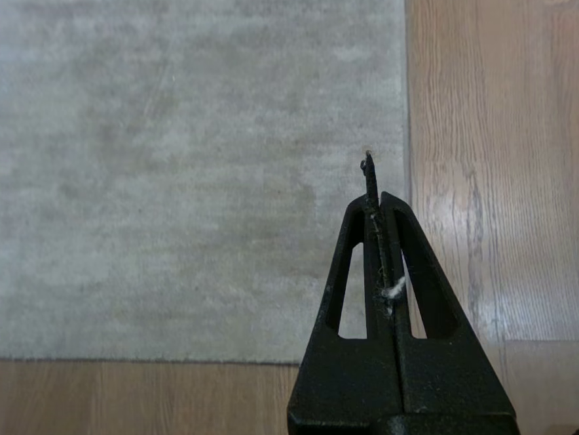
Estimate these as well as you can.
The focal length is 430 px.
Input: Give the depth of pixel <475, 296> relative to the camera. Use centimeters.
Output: approx. 63.2 centimeters
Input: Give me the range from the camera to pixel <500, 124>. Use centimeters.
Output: approx. 70.3 centimeters
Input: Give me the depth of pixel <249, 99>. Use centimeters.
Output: approx. 77.3 centimeters
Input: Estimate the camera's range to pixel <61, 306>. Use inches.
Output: approx. 28.6 inches
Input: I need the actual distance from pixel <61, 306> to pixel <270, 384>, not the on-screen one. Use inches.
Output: approx. 14.3 inches
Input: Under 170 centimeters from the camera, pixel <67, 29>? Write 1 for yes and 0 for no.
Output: 1
